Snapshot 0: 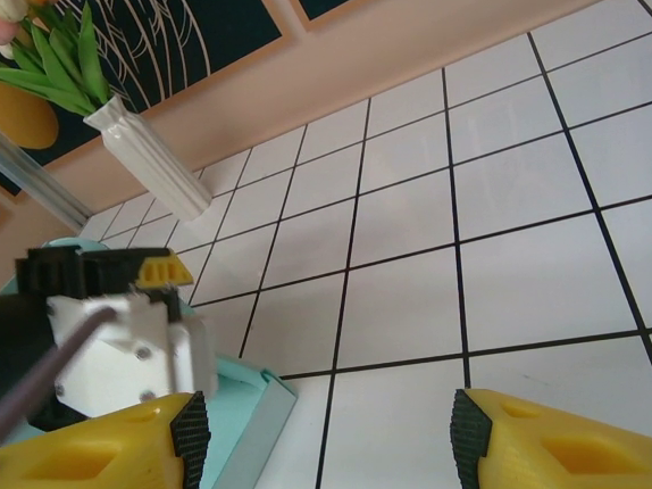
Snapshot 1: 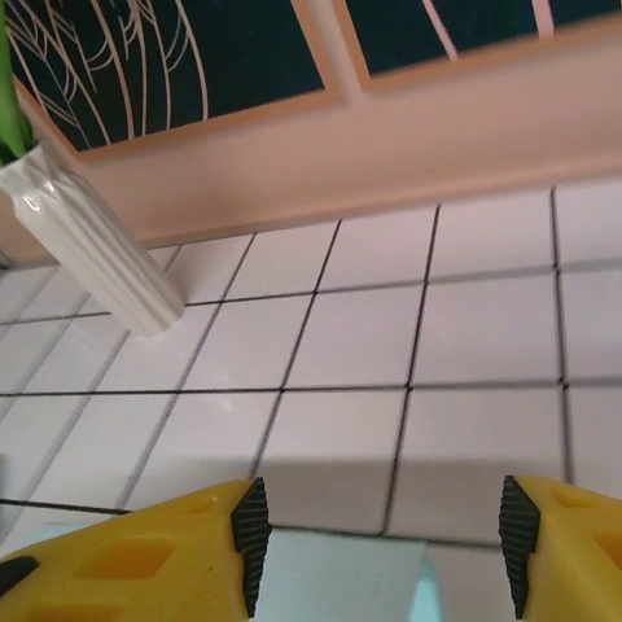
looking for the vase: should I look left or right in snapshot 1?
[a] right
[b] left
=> b
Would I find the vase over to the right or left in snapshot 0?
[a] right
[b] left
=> b
